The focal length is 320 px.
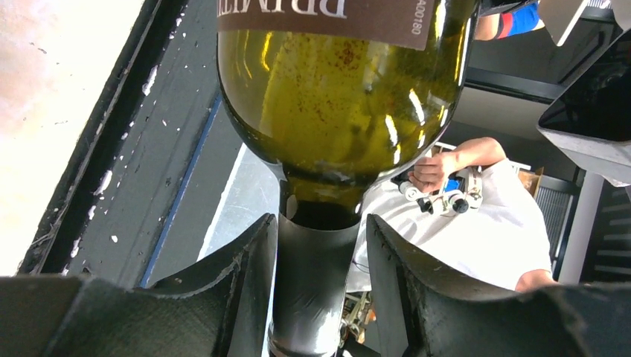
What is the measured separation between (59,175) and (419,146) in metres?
0.170

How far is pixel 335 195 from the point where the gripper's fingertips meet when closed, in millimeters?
50

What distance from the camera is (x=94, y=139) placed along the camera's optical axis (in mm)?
168

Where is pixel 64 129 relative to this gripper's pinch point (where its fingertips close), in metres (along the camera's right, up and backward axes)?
(-0.123, 0.043, -0.003)

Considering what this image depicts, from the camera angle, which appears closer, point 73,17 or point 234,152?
point 73,17

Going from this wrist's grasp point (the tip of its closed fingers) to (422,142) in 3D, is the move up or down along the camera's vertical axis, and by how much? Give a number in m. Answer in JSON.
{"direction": "up", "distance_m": 0.030}

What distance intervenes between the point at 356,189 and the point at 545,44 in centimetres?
501.8

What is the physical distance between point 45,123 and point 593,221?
4608 millimetres

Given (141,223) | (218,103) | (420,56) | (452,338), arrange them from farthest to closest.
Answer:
1. (218,103)
2. (141,223)
3. (420,56)
4. (452,338)

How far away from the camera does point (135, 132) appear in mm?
188

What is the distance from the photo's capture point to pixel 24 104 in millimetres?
134

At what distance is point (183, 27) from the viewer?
198 millimetres

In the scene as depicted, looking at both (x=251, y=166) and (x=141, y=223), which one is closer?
(x=141, y=223)

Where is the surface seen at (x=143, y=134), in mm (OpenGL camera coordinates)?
(-108, 27, -194)

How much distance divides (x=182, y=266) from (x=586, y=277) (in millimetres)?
4435

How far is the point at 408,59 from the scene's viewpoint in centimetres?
8.0

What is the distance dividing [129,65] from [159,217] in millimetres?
105

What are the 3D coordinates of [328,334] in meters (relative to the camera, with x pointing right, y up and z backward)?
(0.003, -0.057, -0.116)

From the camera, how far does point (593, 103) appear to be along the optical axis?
94mm

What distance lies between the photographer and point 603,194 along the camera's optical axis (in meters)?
3.452

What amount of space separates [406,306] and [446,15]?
0.237 ft

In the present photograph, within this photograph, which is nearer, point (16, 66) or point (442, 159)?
point (16, 66)

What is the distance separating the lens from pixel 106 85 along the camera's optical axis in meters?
0.165

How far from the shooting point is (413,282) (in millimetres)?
74

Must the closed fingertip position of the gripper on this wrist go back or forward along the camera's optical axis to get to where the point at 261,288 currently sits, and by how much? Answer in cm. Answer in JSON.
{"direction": "back", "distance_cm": 4.4}

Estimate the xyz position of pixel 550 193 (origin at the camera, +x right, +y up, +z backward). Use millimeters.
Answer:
(2712, -171, -3760)

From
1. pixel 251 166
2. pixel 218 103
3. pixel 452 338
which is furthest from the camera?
pixel 251 166
